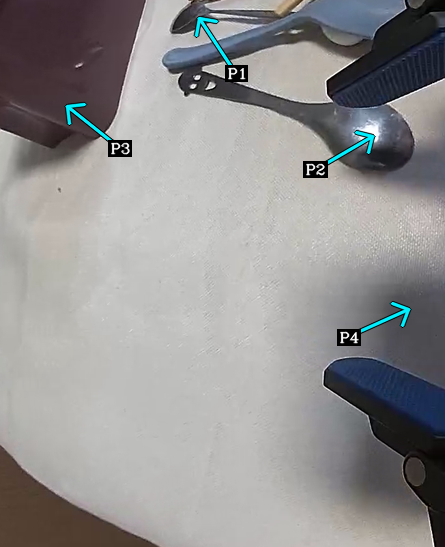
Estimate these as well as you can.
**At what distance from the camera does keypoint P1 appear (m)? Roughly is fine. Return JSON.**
{"result_m": 0.22}

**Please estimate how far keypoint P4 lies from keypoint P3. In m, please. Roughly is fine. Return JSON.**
{"result_m": 0.21}

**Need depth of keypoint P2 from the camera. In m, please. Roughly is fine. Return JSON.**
{"result_m": 0.15}

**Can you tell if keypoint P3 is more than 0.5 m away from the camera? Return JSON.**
{"result": false}

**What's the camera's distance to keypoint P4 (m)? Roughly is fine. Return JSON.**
{"result_m": 0.14}

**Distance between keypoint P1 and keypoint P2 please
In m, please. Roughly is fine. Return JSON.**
{"result_m": 0.14}

